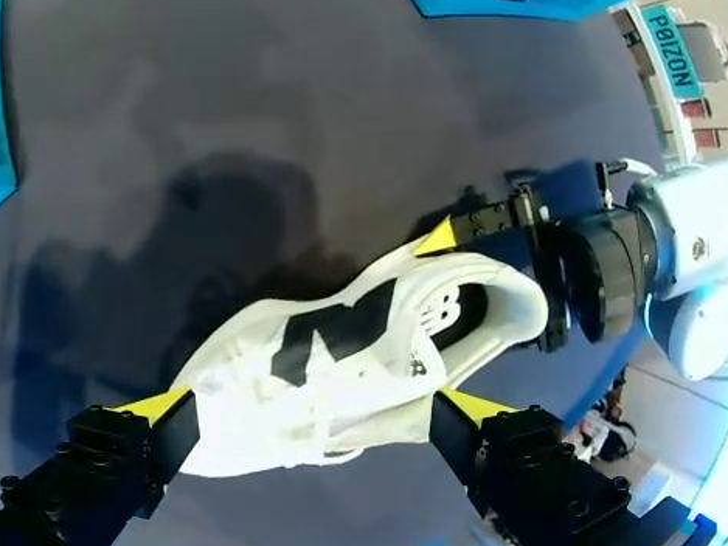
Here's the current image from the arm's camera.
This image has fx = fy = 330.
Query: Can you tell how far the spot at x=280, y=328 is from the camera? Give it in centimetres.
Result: around 20.9 cm
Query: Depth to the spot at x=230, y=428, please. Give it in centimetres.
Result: around 18.0 cm
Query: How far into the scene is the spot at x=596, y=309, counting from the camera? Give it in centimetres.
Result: around 16.9 cm
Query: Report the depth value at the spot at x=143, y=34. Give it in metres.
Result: around 0.170 m
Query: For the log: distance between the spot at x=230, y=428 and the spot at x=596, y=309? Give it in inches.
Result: around 9.6 in
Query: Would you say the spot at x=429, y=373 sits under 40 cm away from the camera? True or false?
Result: true
